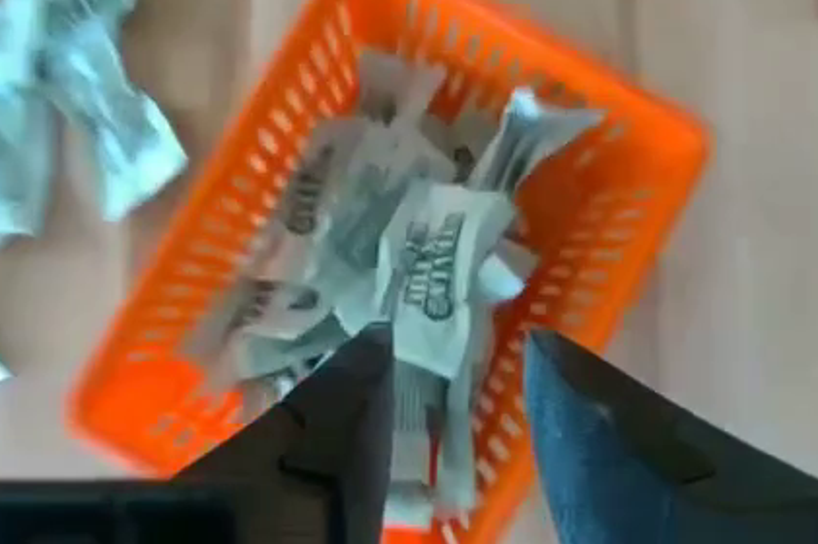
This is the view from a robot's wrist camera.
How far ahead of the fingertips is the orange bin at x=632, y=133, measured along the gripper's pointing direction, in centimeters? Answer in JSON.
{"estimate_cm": 8.8}
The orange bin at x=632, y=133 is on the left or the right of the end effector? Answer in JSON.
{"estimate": "right"}
